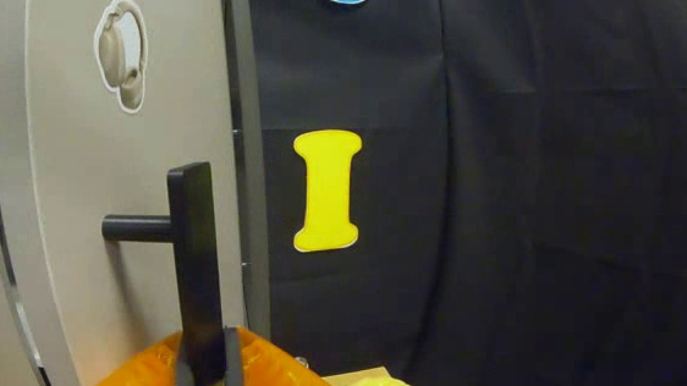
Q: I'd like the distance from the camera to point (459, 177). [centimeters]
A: 96.0 cm
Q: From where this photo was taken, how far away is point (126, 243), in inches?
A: 4.9 in
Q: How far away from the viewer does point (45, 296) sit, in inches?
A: 3.4 in
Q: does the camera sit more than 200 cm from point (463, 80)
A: no
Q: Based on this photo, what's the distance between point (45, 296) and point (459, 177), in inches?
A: 37.6 in
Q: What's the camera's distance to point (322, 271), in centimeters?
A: 82.7 cm
